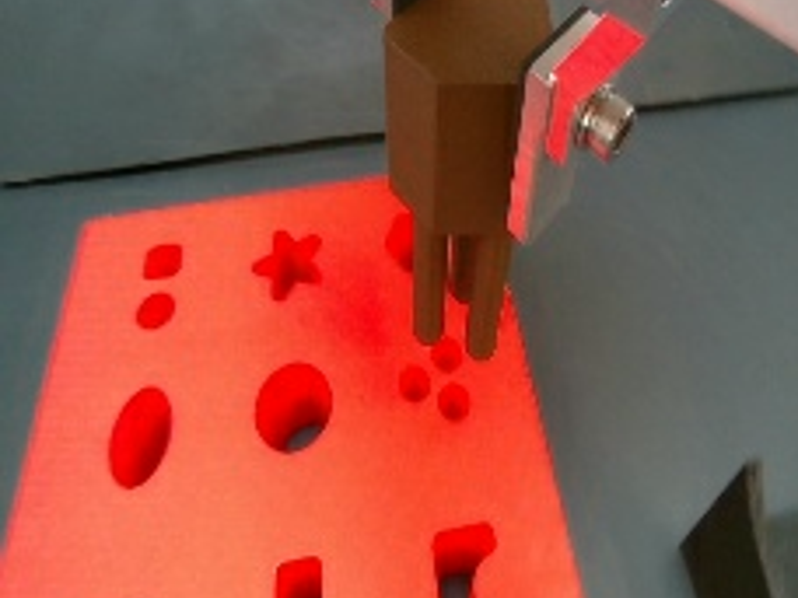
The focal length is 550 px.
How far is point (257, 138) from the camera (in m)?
0.398
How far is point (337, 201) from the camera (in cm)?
31.6
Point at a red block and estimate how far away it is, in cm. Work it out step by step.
Position in the image: (260, 484)
Opposite edges: (33, 438), (544, 438)
Span in the image = 544 - 33 = 511 px
Actual span: about 23.0 cm
Depth = focal length * actual span / span in the image = 550 * 23.0 / 511 = 24.8 cm
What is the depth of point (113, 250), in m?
0.297
